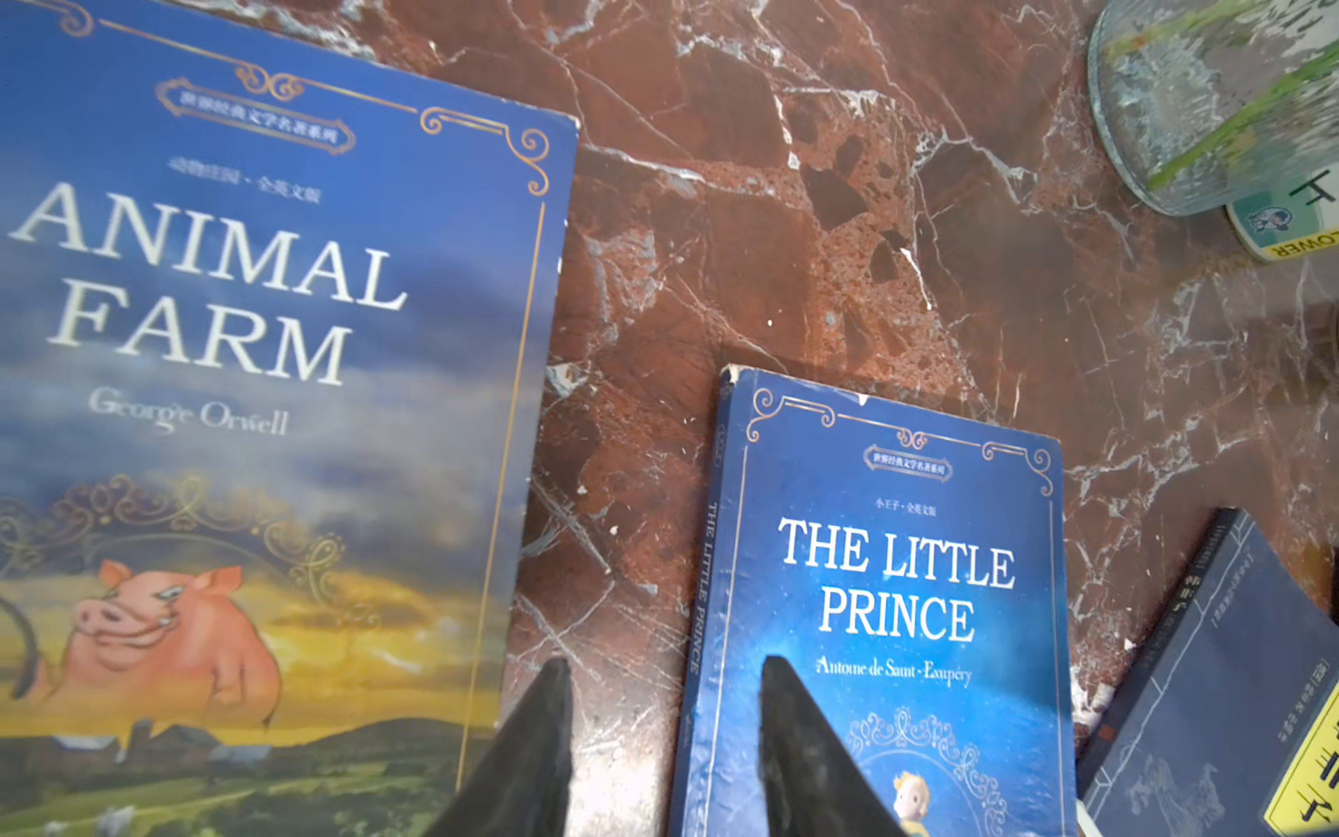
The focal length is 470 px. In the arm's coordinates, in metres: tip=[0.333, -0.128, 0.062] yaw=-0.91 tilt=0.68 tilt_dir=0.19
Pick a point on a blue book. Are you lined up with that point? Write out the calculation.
Blue book: at (1211, 754)
Spot straight below the gripper: (607, 611)
Offset right in the picture ≈ 0.294 m
Offset up in the picture ≈ -0.086 m
Picture right, in the arm's axes = (cos(yaw), sin(yaw)) = (cos(-0.91), sin(-0.91)) = (0.614, -0.790)
Picture up, in the arm's axes = (-sin(yaw), cos(yaw)) = (0.790, 0.614)
Move = offset right × picture right + offset up × picture up = 0.294 × (0.614, -0.790) + (-0.086) × (0.790, 0.614) = (0.113, -0.285) m
Goal = tip + move = (0.333, -0.128) + (0.113, -0.285) = (0.446, -0.413) m
Distance to move = √(0.113² + (-0.285)²) = 0.307 m
Lined up (within 0.02 m)? 0.307 ≥ 0.02, so no
